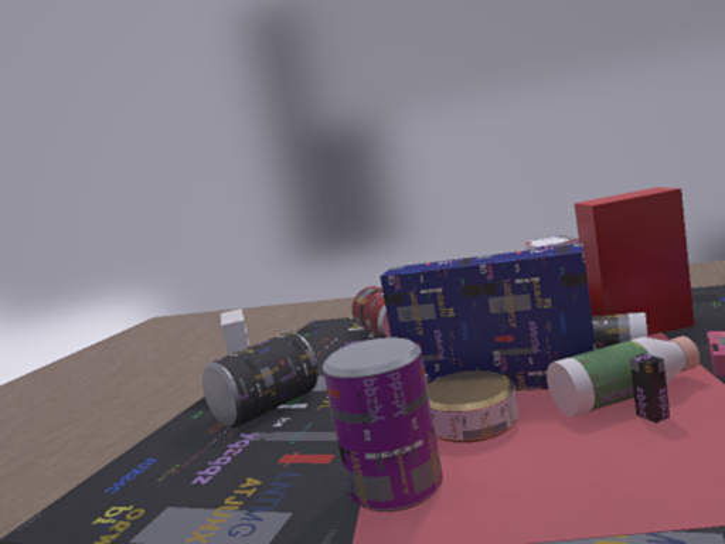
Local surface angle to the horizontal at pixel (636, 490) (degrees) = 0
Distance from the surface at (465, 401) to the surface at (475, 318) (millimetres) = 109
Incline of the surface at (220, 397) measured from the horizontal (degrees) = 90
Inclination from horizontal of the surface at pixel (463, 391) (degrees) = 0
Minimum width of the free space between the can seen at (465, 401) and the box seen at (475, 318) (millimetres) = 25
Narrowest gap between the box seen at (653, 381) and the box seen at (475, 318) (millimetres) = 67
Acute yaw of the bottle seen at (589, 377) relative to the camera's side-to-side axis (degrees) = 15
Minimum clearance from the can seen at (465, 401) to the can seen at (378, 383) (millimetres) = 37
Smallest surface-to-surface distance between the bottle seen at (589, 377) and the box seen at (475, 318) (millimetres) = 8
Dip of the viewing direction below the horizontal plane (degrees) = 10
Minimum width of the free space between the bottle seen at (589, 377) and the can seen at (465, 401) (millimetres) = 32
